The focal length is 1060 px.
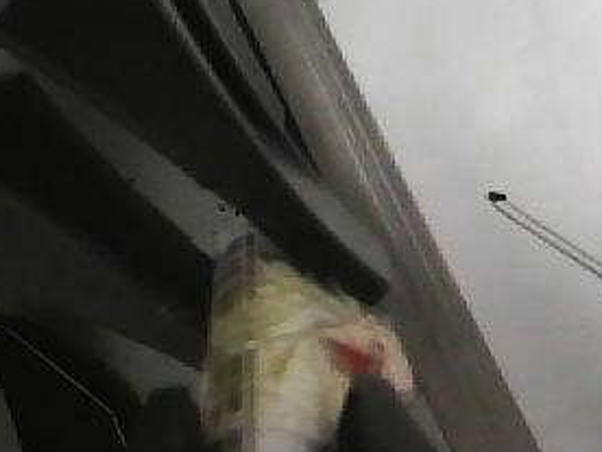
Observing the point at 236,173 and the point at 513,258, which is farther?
the point at 513,258

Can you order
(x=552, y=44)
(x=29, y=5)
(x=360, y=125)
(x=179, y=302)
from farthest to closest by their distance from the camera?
(x=360, y=125), (x=552, y=44), (x=179, y=302), (x=29, y=5)

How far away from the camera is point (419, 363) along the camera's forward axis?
10.22 inches

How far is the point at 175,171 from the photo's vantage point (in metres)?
0.173

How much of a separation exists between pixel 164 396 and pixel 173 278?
4.8 centimetres

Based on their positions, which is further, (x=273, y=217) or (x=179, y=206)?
(x=179, y=206)

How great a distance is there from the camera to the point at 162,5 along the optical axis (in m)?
0.137

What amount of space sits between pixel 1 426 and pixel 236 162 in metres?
0.905

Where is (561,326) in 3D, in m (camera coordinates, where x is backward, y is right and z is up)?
(-0.240, 0.058, -0.022)

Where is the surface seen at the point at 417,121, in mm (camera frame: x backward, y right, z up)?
(-259, 28, 25)

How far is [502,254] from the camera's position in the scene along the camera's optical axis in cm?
24.7

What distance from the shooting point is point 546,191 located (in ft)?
0.783

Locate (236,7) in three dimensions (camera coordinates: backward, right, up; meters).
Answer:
(-0.299, -0.018, 0.062)

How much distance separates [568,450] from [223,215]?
4.53 inches

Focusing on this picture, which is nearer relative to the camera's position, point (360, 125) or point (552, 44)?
point (552, 44)

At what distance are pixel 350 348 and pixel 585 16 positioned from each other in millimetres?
131

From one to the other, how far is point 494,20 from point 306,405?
0.157 metres

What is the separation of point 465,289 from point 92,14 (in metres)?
0.142

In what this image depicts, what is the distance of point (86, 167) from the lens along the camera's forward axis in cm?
15.3

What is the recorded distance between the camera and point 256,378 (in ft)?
0.360

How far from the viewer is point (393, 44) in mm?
261

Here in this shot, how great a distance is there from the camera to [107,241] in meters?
0.152

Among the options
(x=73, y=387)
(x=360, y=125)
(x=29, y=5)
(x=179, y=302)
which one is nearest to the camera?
(x=29, y=5)
